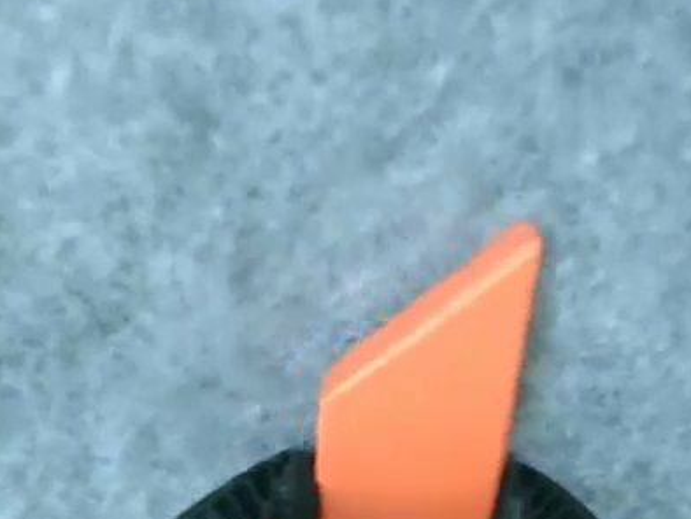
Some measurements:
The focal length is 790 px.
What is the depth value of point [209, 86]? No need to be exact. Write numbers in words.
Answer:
eleven centimetres
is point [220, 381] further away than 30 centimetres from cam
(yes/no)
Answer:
no
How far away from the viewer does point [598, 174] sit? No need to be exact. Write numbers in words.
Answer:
eleven centimetres
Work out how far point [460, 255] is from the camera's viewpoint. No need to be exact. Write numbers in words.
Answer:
twelve centimetres
